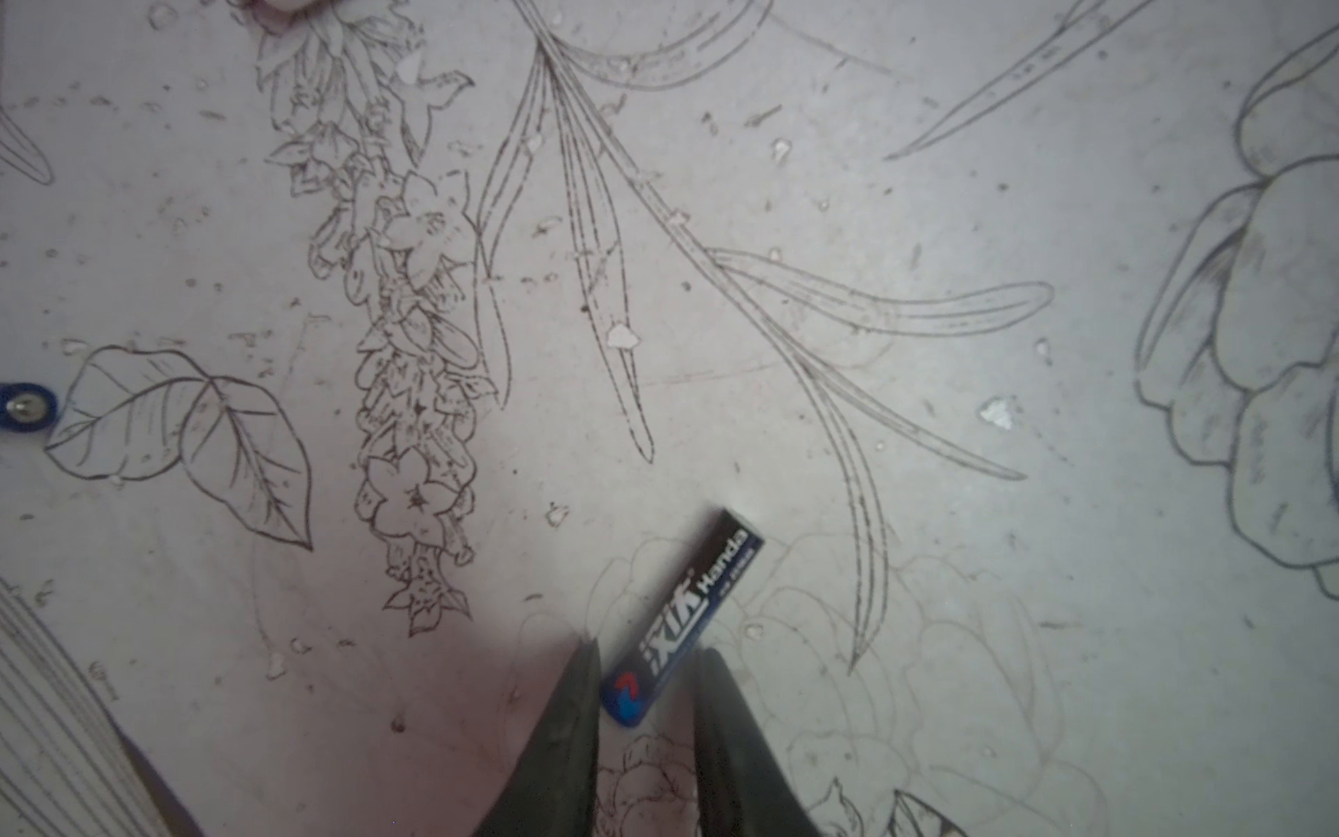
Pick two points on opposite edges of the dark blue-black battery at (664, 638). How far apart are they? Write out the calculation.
True size ≈ 4.5 cm
Endpoints: (611, 715), (745, 524)
Size in pixels = √((745 − 611)² + (715 − 524)²) = 233 px
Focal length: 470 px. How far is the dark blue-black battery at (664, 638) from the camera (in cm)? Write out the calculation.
Depth = focal length × true size / size in pixels = 470 × 4.5 / 233 = 9.1 cm
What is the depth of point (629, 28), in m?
0.10
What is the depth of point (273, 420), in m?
0.10
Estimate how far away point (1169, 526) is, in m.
0.09
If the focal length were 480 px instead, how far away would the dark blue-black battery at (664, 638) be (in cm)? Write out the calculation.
Depth = focal length × true size / size in pixels = 480 × 4.5 / 233 = 9.3 cm
